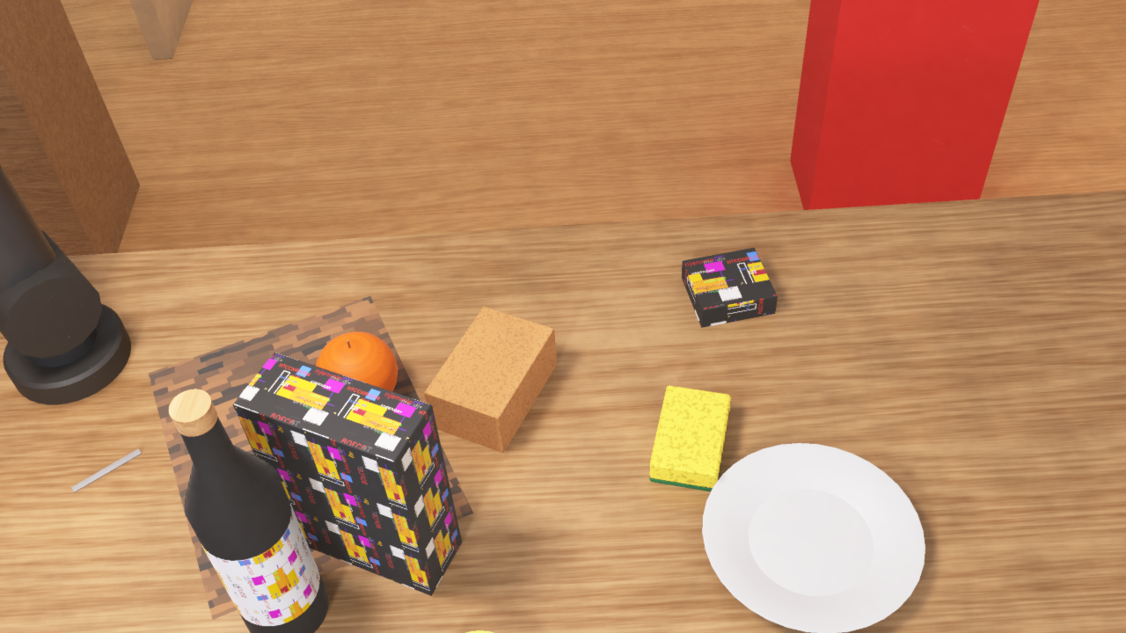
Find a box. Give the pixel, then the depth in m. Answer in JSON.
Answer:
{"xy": [728, 287], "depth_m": 1.224}

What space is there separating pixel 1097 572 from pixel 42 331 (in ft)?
3.402

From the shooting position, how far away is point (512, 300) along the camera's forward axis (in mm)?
1268

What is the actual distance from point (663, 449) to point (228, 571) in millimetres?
417

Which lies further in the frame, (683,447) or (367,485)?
(683,447)

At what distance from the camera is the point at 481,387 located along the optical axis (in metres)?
1.108

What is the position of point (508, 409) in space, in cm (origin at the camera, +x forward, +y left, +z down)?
(109.8, 5.4, 9.2)

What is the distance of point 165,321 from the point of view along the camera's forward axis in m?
1.272

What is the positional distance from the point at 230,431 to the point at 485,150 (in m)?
1.801

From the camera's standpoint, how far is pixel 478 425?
3.631 ft

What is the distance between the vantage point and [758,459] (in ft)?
3.555

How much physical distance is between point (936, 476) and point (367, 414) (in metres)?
0.557

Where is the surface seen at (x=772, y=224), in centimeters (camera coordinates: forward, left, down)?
(133.1, -25.1, -11.0)

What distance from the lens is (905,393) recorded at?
1.150 meters

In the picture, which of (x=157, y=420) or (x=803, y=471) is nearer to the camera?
(x=803, y=471)

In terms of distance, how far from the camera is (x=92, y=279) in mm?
1325

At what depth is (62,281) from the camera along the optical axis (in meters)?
1.109

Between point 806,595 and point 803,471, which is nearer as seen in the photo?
point 806,595
